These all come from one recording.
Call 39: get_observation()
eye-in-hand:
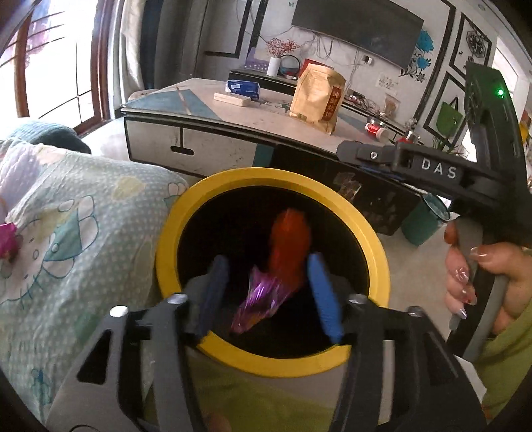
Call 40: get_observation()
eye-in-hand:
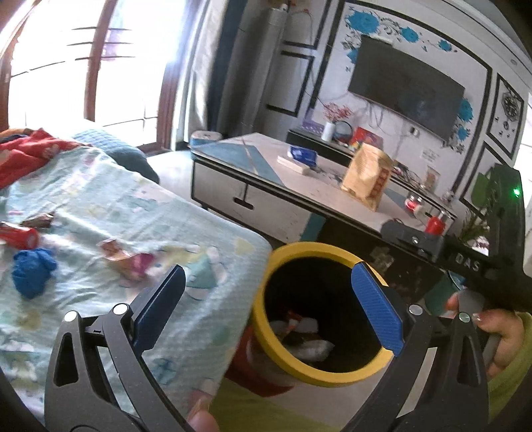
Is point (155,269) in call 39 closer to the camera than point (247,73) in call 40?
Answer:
Yes
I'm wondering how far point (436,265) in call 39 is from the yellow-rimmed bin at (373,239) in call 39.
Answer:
~127.0 centimeters
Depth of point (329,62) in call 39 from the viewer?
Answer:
~159.3 centimeters
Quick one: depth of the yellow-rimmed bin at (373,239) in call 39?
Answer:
~25.6 centimeters
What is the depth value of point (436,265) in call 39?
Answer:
~98.3 centimeters
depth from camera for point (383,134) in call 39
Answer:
~88.6 centimeters
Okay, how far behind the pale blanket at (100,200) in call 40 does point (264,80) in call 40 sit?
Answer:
~164.4 centimeters
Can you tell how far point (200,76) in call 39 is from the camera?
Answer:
~185.9 centimeters
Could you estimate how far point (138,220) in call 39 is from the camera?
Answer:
~14.0 centimeters
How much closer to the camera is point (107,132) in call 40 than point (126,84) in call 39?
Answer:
47.9 centimeters
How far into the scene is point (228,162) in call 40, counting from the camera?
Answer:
~85.8 centimeters
